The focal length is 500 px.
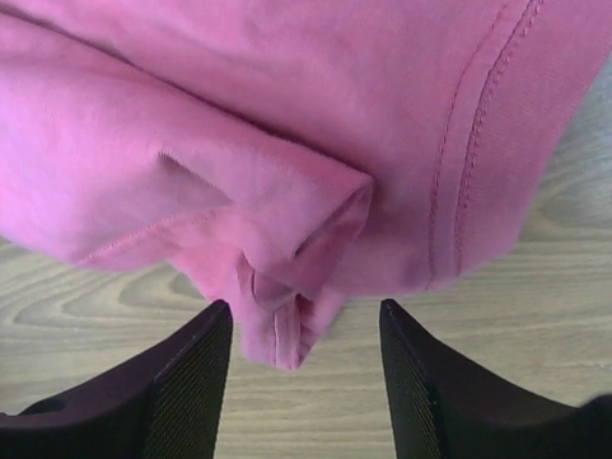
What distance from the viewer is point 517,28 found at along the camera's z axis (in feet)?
0.403

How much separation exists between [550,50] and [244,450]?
0.245 m

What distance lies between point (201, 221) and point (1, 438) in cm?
13.7

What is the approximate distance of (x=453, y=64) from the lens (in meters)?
0.132

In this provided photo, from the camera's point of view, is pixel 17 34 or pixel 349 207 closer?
pixel 349 207

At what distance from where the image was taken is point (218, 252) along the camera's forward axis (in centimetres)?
19.0

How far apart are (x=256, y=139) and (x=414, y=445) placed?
0.263 feet

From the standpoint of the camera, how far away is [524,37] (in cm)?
12.2

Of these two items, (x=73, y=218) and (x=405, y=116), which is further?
(x=73, y=218)

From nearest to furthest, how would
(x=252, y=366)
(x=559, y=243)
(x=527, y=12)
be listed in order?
(x=527, y=12) → (x=559, y=243) → (x=252, y=366)

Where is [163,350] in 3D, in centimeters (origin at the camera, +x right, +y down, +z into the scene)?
(-3.0, 2.6, 10.7)

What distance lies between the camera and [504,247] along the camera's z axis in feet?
0.475

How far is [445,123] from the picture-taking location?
134 millimetres

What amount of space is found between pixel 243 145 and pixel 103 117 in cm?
4.3

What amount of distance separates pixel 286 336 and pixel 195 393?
7.3 centimetres

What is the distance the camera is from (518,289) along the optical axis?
168 mm

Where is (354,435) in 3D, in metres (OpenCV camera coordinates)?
(0.023, 0.099, 0.236)

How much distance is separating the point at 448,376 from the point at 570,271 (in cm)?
9.4

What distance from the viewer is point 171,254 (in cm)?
19.9

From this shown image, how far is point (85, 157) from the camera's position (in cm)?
14.2

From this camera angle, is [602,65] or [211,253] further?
[211,253]

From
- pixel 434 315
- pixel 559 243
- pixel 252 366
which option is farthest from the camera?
pixel 252 366

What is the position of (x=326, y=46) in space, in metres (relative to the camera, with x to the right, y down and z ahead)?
(0.006, -0.050, 0.138)
